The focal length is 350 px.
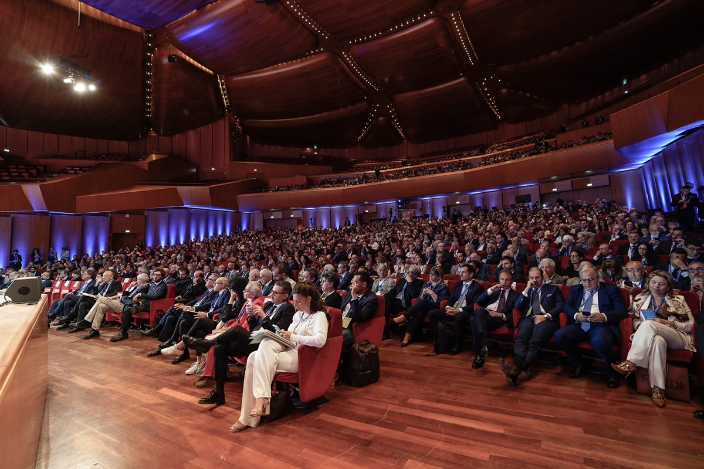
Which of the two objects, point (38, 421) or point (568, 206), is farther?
point (568, 206)

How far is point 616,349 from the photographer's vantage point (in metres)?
2.18

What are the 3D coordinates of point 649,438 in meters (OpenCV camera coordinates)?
(1.29, 0.89, 1.54)

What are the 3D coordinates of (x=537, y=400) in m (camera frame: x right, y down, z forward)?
(1.04, 0.93, 1.98)

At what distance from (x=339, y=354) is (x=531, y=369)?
1.38 meters

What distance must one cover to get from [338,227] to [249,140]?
7.78 m

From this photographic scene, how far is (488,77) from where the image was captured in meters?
12.8

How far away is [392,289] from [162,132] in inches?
612

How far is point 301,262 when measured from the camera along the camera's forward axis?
594 cm

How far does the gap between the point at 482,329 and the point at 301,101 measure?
13.7 m

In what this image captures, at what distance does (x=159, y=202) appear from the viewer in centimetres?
1235

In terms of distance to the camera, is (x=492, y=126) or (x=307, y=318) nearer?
(x=307, y=318)

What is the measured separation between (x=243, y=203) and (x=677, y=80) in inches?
545

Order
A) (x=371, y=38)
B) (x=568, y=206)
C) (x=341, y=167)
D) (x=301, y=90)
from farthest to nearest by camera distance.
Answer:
(x=341, y=167)
(x=301, y=90)
(x=371, y=38)
(x=568, y=206)

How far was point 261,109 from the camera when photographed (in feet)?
49.9

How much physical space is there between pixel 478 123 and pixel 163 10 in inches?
495

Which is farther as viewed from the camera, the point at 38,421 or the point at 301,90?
the point at 301,90

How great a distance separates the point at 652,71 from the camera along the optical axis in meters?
11.0

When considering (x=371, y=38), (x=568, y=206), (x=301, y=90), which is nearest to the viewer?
(x=568, y=206)

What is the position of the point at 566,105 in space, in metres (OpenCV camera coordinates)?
(8.55, -5.14, 14.16)

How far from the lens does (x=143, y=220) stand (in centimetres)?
1308

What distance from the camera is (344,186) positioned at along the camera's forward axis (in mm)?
14641

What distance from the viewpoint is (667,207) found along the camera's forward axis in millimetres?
8164
